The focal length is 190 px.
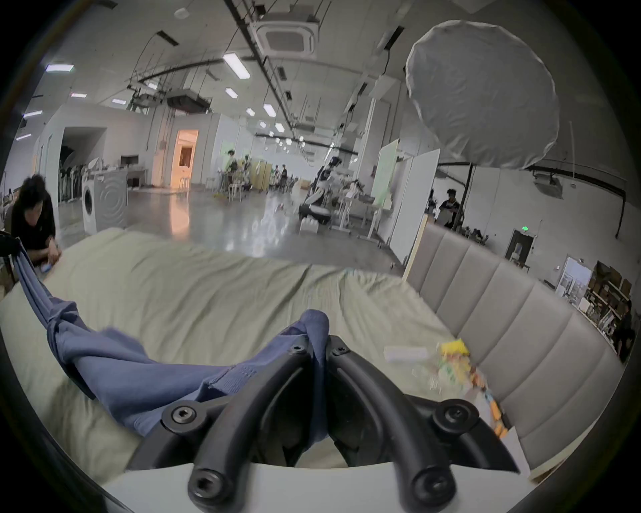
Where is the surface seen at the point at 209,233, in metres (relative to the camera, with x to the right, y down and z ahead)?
(-1.595, -0.330, 2.422)

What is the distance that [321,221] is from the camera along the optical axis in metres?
3.895

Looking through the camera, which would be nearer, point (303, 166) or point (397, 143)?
point (397, 143)

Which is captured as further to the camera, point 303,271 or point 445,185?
point 445,185

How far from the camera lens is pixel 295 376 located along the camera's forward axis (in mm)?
70

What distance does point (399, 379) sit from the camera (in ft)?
1.293

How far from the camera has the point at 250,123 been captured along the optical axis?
5.951m

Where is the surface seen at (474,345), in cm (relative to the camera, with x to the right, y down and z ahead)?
(51.9, 29.9, 45.5)

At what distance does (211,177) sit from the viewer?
5490 millimetres

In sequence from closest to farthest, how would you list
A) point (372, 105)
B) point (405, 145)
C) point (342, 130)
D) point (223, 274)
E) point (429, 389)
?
point (429, 389)
point (223, 274)
point (372, 105)
point (405, 145)
point (342, 130)

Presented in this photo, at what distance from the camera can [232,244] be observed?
223.1cm

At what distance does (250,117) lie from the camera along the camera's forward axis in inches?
228.68

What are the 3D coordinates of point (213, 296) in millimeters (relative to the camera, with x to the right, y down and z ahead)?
(-349, 130, 546)

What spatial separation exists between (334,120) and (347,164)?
196.3 cm

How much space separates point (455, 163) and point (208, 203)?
9294 mm

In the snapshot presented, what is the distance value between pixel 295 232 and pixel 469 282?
112.78 inches

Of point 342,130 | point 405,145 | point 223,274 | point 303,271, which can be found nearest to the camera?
point 223,274

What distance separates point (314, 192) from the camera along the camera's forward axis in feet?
12.933

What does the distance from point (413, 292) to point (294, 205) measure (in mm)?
5092

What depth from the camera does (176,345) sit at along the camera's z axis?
0.337 meters

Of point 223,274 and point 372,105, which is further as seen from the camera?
point 372,105

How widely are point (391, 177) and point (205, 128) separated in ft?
21.090

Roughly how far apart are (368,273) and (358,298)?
27.6 cm
